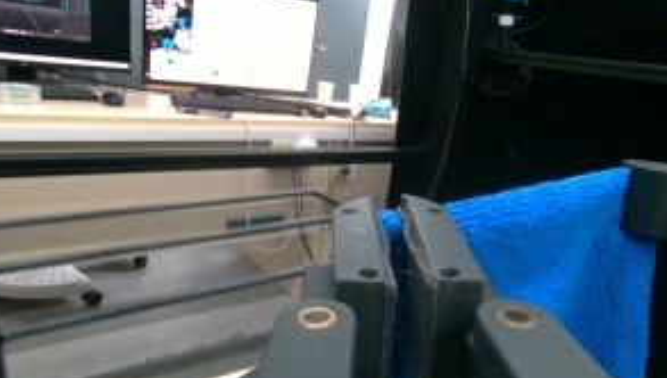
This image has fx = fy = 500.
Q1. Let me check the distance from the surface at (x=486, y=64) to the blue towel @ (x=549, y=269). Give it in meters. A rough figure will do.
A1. 1.48 m

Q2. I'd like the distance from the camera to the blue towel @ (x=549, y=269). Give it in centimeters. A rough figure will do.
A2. 16 cm

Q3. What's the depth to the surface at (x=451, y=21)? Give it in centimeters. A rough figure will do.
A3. 146 cm

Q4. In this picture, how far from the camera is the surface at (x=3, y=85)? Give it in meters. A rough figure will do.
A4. 1.24 m

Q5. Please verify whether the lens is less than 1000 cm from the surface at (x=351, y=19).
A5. Yes

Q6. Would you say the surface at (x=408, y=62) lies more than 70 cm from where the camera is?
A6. Yes

